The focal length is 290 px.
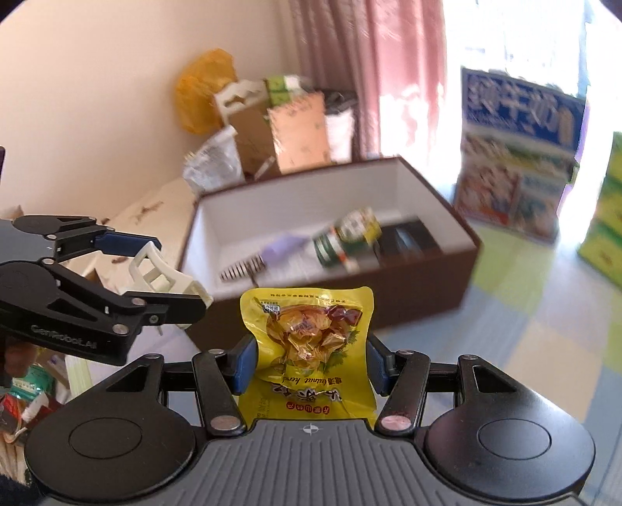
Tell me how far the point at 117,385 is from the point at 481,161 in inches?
20.12

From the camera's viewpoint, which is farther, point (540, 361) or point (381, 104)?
point (381, 104)

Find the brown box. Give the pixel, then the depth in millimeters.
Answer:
(428, 288), 302 millimeters

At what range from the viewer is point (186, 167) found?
1066 mm

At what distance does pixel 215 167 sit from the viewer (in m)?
1.120

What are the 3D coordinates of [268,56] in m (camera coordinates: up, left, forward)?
(1.405, 0.290, 1.548)

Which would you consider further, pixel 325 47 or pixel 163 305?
pixel 325 47

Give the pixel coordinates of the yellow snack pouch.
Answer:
(309, 343)

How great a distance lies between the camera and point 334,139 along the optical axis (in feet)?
4.742

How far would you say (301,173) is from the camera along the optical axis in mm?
448

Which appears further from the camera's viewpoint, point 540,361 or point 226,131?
point 226,131

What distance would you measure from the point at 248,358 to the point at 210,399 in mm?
46

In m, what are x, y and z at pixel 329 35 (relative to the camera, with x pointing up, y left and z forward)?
(1.372, -0.108, 1.316)

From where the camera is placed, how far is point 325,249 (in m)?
0.437

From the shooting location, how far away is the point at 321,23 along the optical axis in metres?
1.286

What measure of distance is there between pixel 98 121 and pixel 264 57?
1.122 m

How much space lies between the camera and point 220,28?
4.054 ft

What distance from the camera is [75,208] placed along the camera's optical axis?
1192 mm

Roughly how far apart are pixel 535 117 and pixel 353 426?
470 mm
